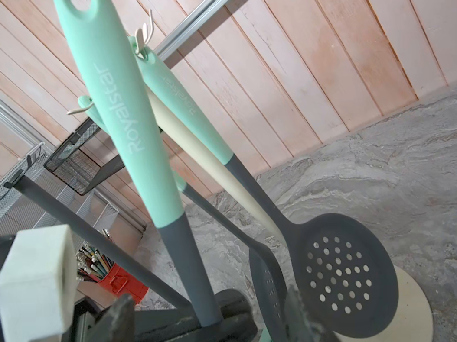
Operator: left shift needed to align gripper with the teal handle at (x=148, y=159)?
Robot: yes
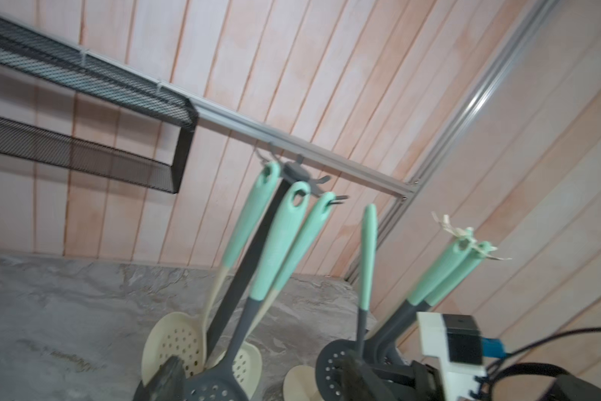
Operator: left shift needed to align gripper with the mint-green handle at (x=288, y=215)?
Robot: no
